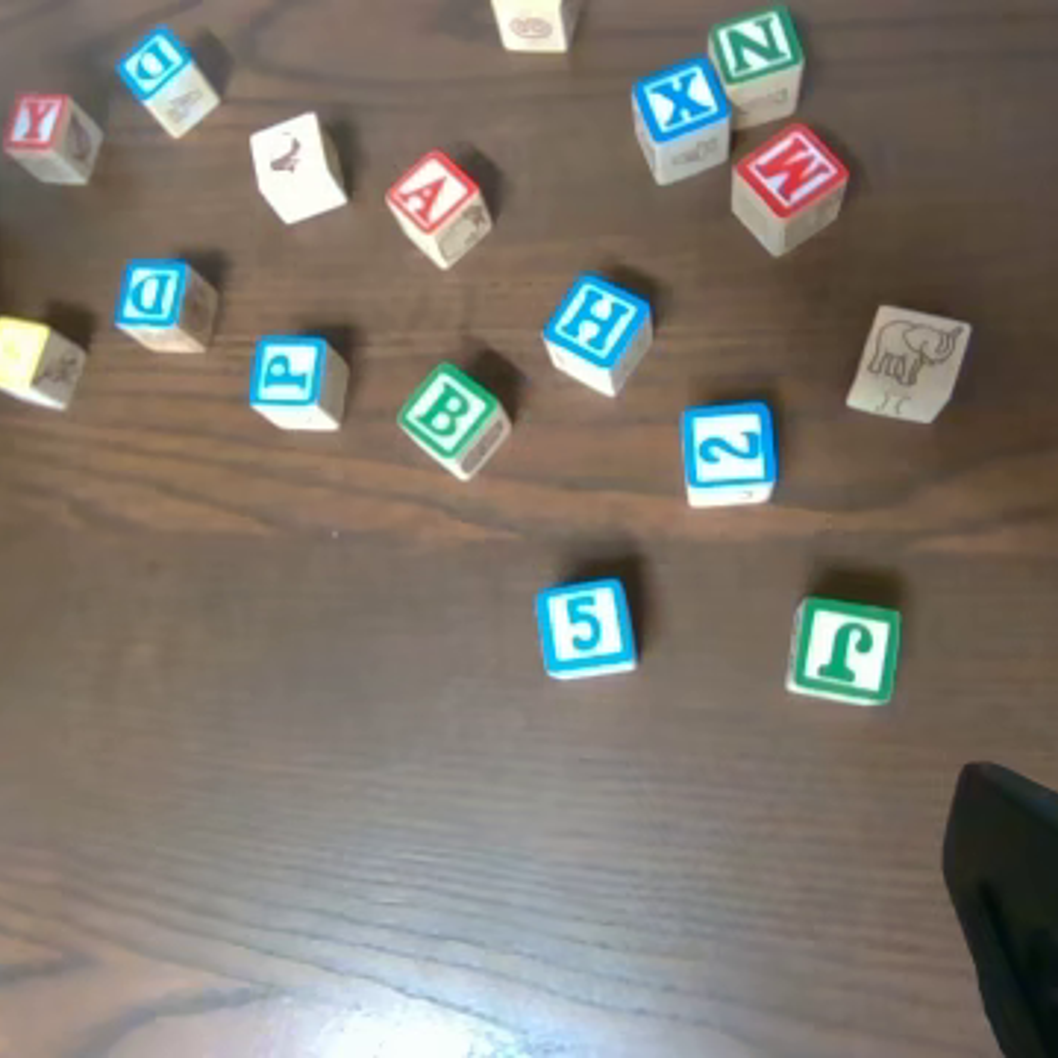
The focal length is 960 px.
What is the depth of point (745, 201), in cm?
36.7
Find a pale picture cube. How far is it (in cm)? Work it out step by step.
Position in the image: (918, 342)
Opposite edges: (894, 415), (927, 314)
Size in pixels = √((927 - 894)² + (415 - 314)²) = 106 px
True size ≈ 3.6 cm
Distance from the camera = focal length · true size / size in pixels = 960 · 3.6 / 106 = 32.6 cm
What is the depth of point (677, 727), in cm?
34.7
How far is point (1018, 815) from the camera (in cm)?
8.2
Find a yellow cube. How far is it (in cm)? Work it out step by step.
Position in the image: (30, 362)
Opposite edges: (18, 398), (46, 327)
Size in pixels = √((46 - 18)² + (398 - 327)²) = 76 px
True size ≈ 3.4 cm
Distance from the camera = focal length · true size / size in pixels = 960 · 3.4 / 76 = 42.9 cm
